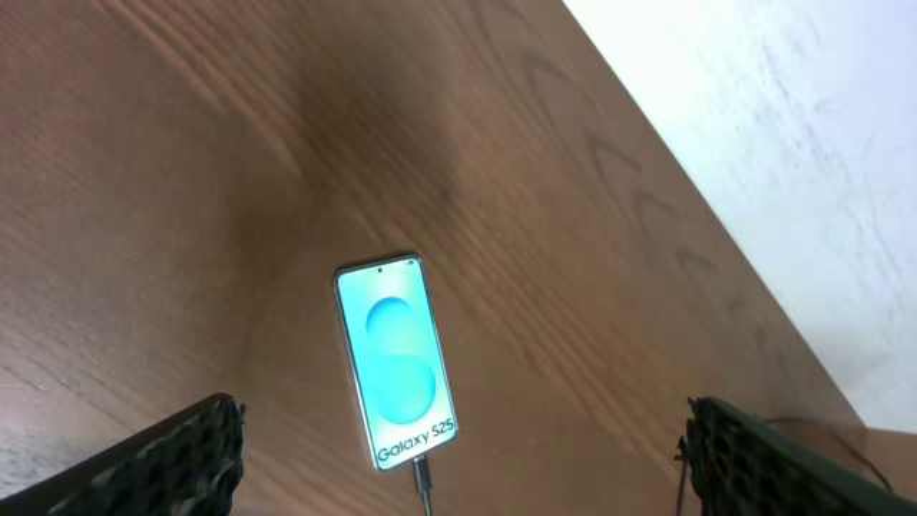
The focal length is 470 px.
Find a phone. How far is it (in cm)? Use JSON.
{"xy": [383, 301], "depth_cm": 34.0}
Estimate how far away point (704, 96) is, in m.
0.518
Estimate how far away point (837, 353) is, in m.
0.774
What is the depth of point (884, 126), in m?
0.458
